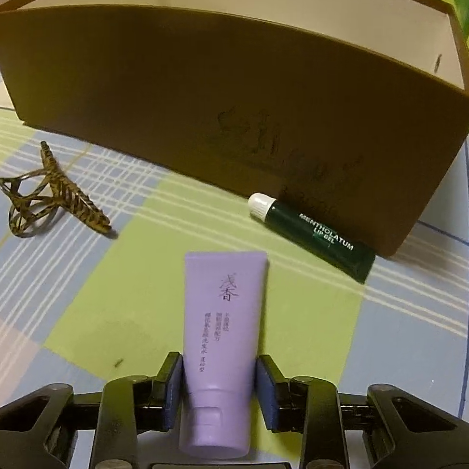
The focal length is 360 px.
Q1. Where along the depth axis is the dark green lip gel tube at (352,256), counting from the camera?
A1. 198mm.

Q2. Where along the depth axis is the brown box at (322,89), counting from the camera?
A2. 140mm.

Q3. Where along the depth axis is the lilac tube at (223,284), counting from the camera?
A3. 162mm.

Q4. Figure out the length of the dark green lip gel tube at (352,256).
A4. 83mm.

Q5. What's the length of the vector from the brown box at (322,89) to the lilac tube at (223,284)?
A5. 100mm.

